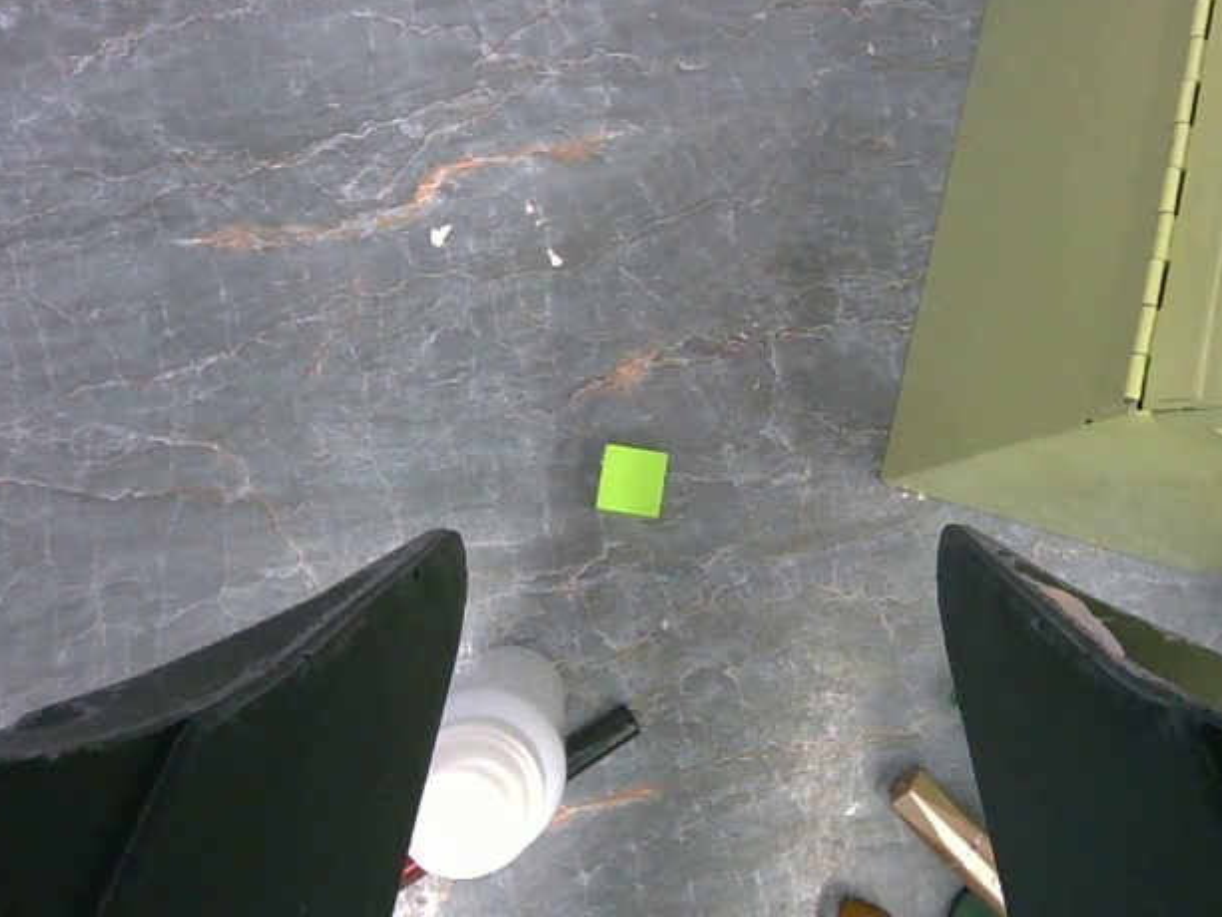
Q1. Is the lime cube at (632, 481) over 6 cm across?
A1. no

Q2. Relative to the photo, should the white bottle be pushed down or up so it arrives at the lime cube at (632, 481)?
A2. up

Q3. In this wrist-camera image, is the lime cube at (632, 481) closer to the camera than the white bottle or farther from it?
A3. farther

